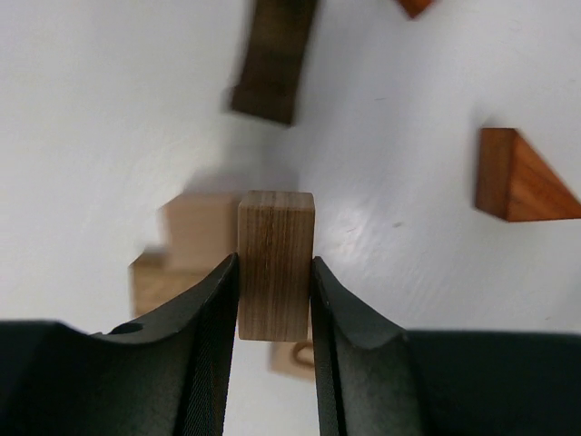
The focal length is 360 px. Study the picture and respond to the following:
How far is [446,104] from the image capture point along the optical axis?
0.175 meters

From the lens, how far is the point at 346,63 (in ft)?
0.551

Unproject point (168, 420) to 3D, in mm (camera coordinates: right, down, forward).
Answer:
(-23, 39, 68)

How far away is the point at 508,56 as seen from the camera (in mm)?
170

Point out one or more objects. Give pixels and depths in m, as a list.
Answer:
- upright brownish-tan wooden block (276, 263): 0.140 m

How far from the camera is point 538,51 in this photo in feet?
0.557

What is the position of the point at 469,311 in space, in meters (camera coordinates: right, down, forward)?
(0.105, 0.053, 0.205)

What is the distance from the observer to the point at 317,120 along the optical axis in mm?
174

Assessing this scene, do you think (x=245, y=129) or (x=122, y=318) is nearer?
(x=245, y=129)

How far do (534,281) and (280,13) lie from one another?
0.644 feet

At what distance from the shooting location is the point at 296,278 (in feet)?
0.462

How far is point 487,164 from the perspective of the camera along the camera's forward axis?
0.173 meters

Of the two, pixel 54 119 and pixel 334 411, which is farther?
pixel 54 119

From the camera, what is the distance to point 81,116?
169 millimetres

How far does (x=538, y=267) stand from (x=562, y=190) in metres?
0.061

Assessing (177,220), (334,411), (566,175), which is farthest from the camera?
(566,175)

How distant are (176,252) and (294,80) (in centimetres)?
9.4

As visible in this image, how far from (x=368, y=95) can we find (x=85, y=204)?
152 millimetres
